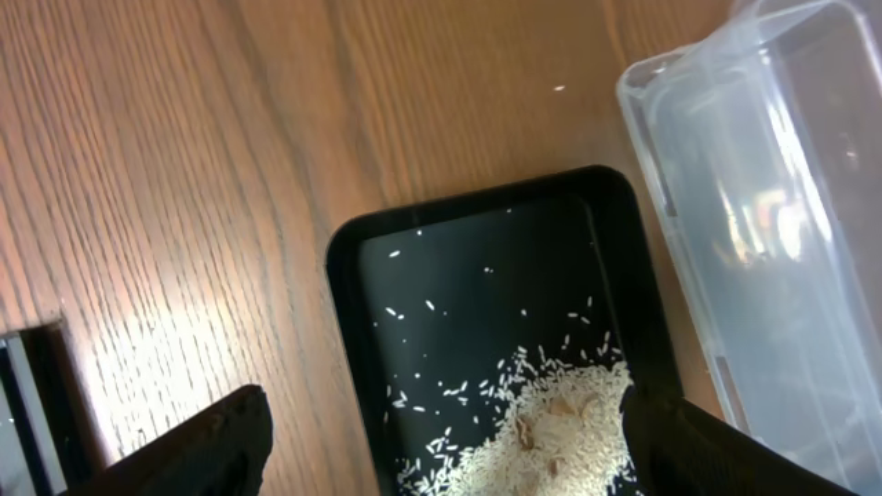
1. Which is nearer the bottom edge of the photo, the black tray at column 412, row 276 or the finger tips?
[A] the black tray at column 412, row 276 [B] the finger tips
[B]
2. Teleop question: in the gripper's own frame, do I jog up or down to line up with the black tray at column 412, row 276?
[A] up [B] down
[B]
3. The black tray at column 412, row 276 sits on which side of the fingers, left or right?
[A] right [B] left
[B]
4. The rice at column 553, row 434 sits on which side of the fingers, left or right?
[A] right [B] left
[A]
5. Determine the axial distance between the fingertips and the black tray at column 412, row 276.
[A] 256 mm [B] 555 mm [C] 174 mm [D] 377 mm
[C]
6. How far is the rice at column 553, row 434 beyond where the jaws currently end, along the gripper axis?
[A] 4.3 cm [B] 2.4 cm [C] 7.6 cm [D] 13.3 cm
[D]
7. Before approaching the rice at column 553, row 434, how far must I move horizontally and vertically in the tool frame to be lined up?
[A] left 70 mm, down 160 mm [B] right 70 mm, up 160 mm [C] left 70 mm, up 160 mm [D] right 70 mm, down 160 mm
[D]
